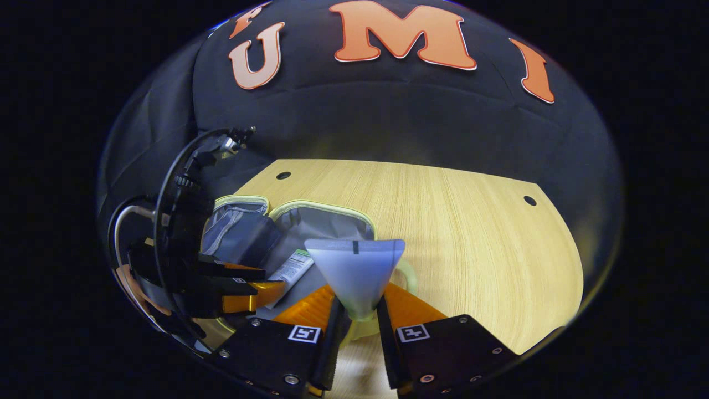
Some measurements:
depth at the draped black cloth backdrop at (388, 122) ... 0.453 metres
the point at (378, 180) distance to camera ... 0.518 metres
line length the draped black cloth backdrop at (388, 122) to the light wooden tabletop at (471, 233) ... 0.393 metres
the light wooden tabletop at (471, 233) z-depth ... 0.338 metres
